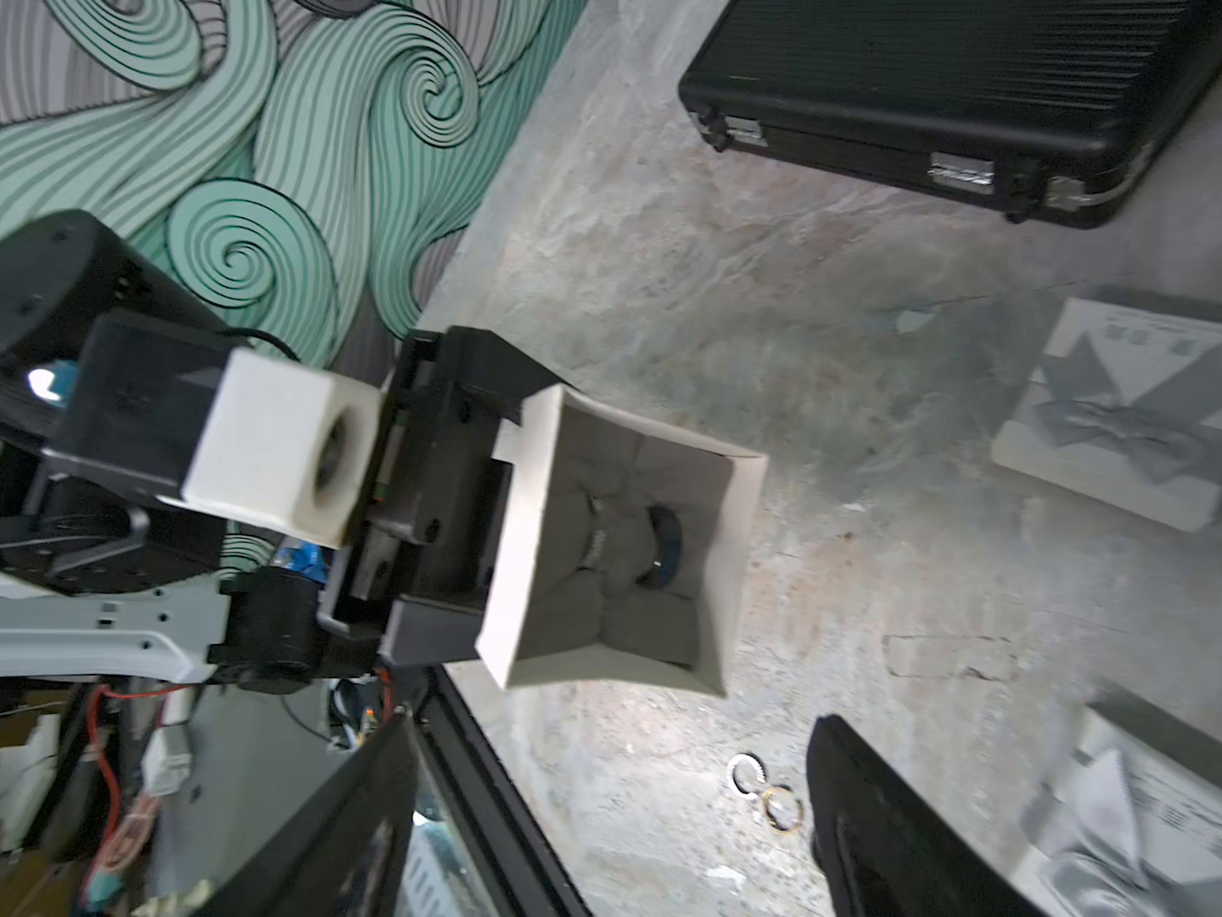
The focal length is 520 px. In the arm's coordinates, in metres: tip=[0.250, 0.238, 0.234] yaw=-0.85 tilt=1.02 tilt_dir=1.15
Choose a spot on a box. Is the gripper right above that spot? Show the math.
Box: at (525, 555)
Going straight down, the gripper lands at: (856, 721)
Error right in the picture ≈ -0.038 m
Error up in the picture ≈ 0.041 m
Picture right, in the arm's axes = (cos(yaw), sin(yaw)) = (cos(-0.85), sin(-0.85)) = (0.660, -0.751)
Picture up, in the arm's axes = (-sin(yaw), cos(yaw)) = (0.751, 0.660)
Move = error right · picture right + error up · picture up = -0.038 · (0.660, -0.751) + 0.041 · (0.751, 0.660) = (0.006, 0.056) m
New position = tip + move = (0.250, 0.238) + (0.006, 0.056) = (0.256, 0.294) m
Length of the move = √(0.006² + 0.056²) = 0.056 m
Lined up (within 0.02 m)? 0.056 ≥ 0.02, so no
